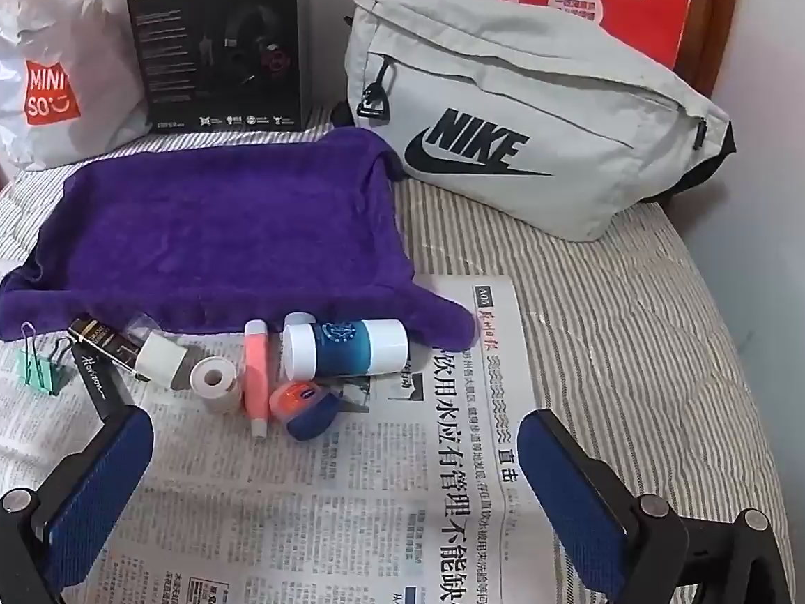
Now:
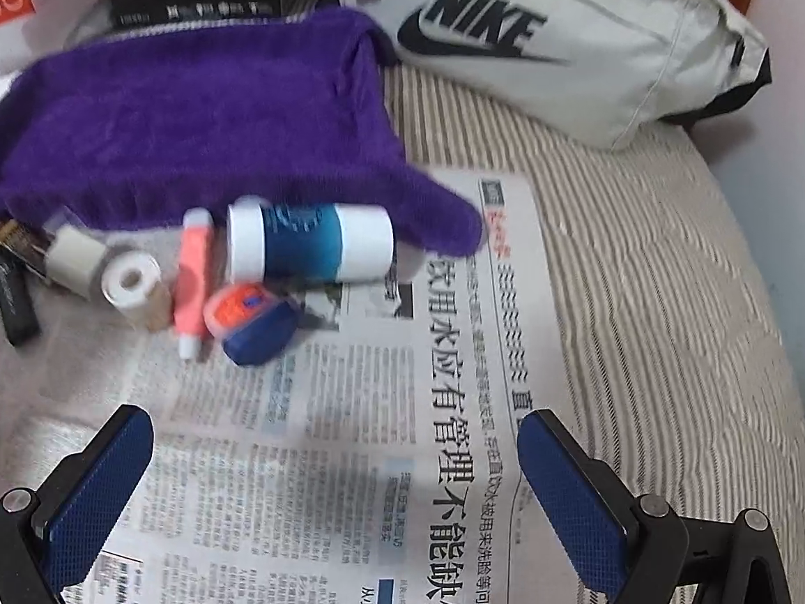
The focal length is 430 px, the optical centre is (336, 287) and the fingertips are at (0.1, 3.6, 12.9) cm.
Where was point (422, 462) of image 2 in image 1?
[433, 502]
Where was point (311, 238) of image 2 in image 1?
[348, 346]
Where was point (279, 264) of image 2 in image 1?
[327, 367]
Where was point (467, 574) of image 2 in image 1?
[469, 582]
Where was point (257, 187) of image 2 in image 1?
[303, 304]
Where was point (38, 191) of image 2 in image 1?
[117, 299]
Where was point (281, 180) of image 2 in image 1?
[321, 299]
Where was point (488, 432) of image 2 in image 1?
[480, 480]
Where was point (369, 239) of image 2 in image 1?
[389, 343]
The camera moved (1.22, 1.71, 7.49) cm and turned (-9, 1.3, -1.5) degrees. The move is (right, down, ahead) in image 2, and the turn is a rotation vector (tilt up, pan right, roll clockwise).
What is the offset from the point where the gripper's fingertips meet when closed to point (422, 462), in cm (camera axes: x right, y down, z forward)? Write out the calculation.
Same point in image 1: (433, 502)
Lens distortion: too large to triangulate
Estimated depth ≈ 16.8 cm
Right of the camera ≈ 3.6 cm
Down from the camera ≈ 7.4 cm
Offset = (right, down, depth) - fingertips = (3.6, 7.4, 16.8) - (0.1, 3.6, 12.9) = (3.5, 3.8, 3.9) cm
Between the fingers? no
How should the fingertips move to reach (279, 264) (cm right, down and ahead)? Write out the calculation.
Same point in image 1: (327, 367)
Lens distortion: small
Corrected for the turn = (327, 367) rotated by (9, -1.3, 1.5) degrees = (316, 298)
Disparity in x = 316 - 279 = 37 px
Pixels from centre = 316 - 336 = -20 px
Depth = (focal length * move right - pixels from centre * move ahead) / disparity = (430 * 1.22 - (-20) * 7.49) / 37 = (524.6 - (-149.8)) / 37 = 674.4 / 37 = 18.2 cm
Right of the camera = (x - centre x) * depth / focal length = (279 - 336) * 18.2 / 430 = -2.4 cm
Down from the camera = (y - centre y) * depth / focal length = (264 - 287) * 18.2 / 430 = -1.0 cm
Offset = (right, down, depth) - fingertips = (-2.4, -1.0, 18.2) - (0.1, 3.6, 12.9) = (-2.5, -4.6, 5.3) cm
Between the fingers? no
